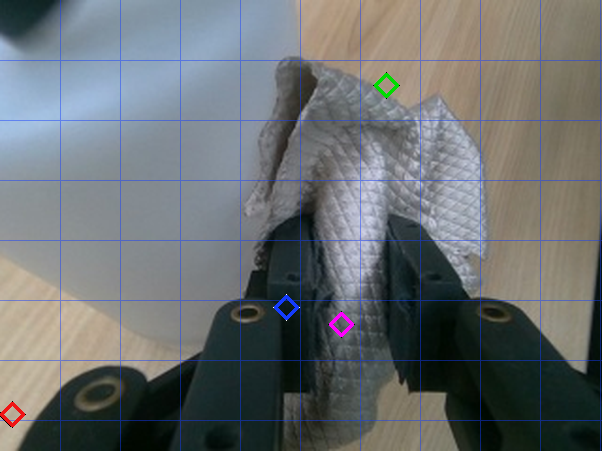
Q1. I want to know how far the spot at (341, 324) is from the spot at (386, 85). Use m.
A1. 0.161

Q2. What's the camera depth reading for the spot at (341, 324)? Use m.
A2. 0.085

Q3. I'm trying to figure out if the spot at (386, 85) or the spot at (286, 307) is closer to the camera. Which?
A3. spot at (286, 307)

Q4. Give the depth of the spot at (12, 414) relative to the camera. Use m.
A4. 0.147

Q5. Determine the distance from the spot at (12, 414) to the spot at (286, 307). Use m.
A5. 0.136

